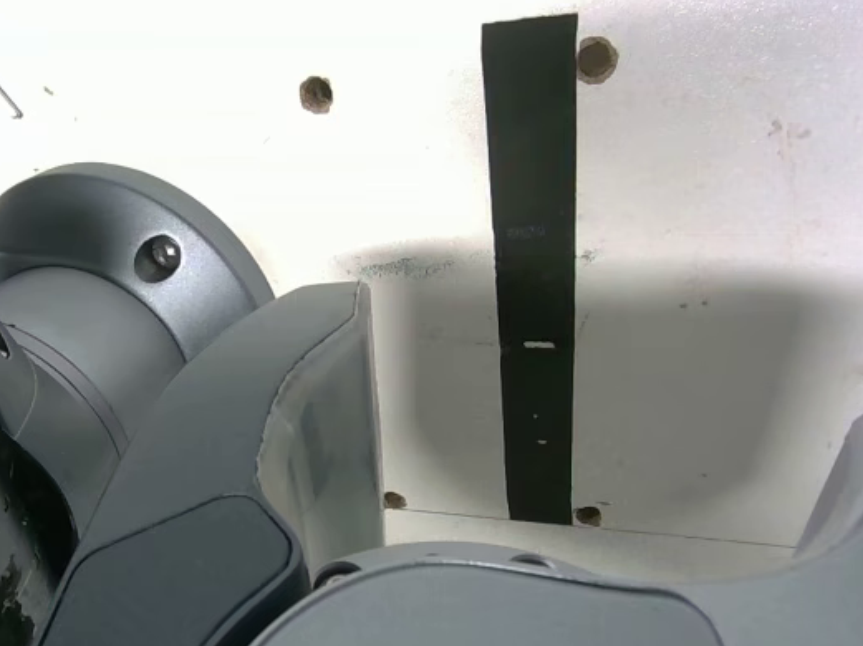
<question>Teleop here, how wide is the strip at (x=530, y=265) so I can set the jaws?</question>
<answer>About 1.9cm.</answer>
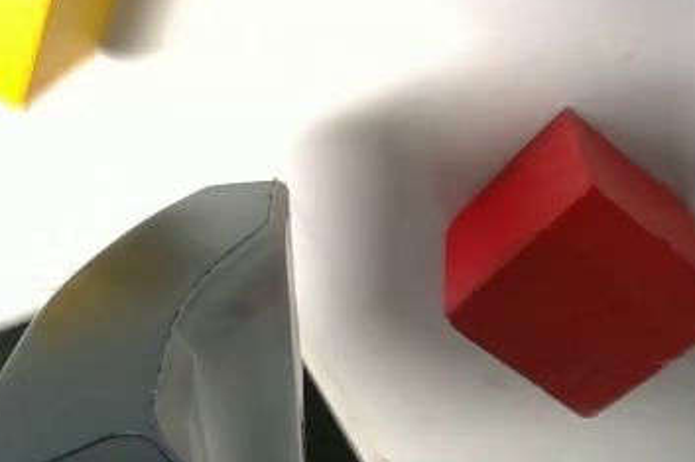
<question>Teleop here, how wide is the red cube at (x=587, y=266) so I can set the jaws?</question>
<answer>About 5.3cm.</answer>
